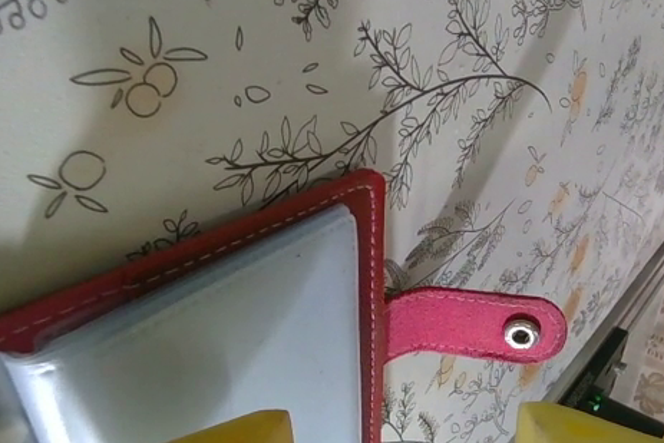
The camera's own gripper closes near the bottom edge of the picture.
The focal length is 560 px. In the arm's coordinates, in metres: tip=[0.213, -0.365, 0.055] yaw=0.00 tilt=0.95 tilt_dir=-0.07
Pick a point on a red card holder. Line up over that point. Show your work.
Red card holder: at (433, 320)
Where the gripper would land: (284, 364)
Gap right in the image ≈ 0.051 m
Gap up in the image ≈ -0.022 m, ignoring height (the point only appears above the landing spot because of the viewpoint)
Image right, in the arm's axes = (cos(yaw), sin(yaw)) = (cos(0.00), sin(0.00)) = (1.000, 0.000)
Image up, in the arm's axes = (-sin(yaw), cos(yaw)) = (0.000, 1.000)
Move = gap right × image right + gap up × image up = 0.051 × (1.000, 0.000) + (-0.022) × (0.000, 1.000) = (0.051, -0.022) m
Target = tip + move = (0.213, -0.365) + (0.051, -0.022) = (0.264, -0.387) m
Length of the move = √(0.051² + (-0.022)²) = 0.056 m
Lined up to begin with (within 0.02 m)? 0.056 ≥ 0.02, so no
